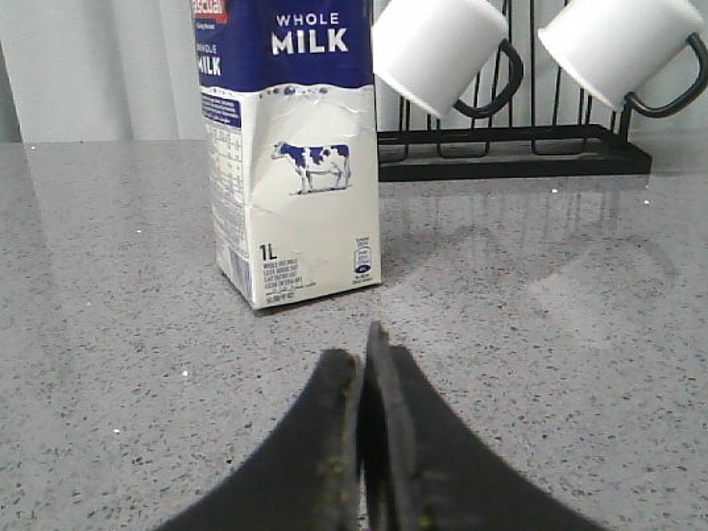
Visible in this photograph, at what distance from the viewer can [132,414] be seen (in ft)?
0.871

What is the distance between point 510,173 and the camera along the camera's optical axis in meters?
0.543

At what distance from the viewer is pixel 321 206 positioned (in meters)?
0.323

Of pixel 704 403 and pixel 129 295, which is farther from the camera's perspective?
pixel 129 295

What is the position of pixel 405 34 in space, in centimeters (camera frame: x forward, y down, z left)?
(47.2, -17.0, -3.8)

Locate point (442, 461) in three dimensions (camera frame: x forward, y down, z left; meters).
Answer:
(0.078, 0.023, -0.011)

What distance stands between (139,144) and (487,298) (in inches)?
19.67

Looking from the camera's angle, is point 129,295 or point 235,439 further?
point 129,295

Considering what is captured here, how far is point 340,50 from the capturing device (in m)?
0.298

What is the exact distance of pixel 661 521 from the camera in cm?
20.4

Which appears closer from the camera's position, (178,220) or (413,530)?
(413,530)

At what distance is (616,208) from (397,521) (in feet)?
1.453

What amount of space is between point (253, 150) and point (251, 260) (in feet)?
0.181

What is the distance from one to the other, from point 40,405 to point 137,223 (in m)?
0.223

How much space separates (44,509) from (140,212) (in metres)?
0.309

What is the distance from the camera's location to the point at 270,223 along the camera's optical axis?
31.6 centimetres

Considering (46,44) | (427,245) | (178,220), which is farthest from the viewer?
(46,44)

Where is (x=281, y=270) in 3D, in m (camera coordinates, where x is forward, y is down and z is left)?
(0.329, 0.003, 0.037)

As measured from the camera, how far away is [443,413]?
92mm

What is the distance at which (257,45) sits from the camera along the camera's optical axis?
283 mm

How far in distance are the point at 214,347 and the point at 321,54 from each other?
0.479ft

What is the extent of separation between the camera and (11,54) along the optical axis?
0.680 m

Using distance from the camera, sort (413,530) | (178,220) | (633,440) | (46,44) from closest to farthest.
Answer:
(413,530) → (633,440) → (178,220) → (46,44)
